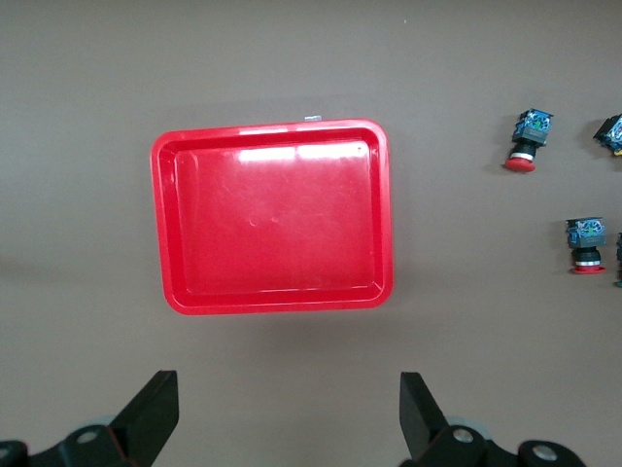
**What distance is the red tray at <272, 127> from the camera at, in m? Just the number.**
0.529

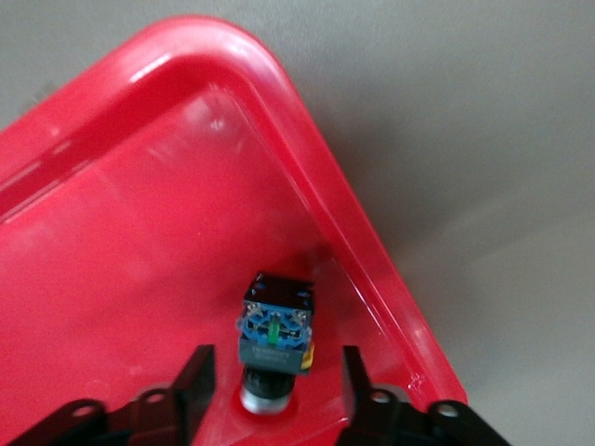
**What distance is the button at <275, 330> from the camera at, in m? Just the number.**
0.181

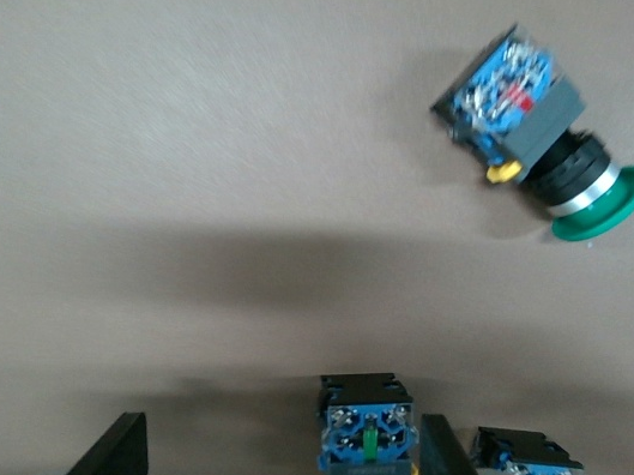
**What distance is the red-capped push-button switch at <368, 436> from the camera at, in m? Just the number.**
0.175

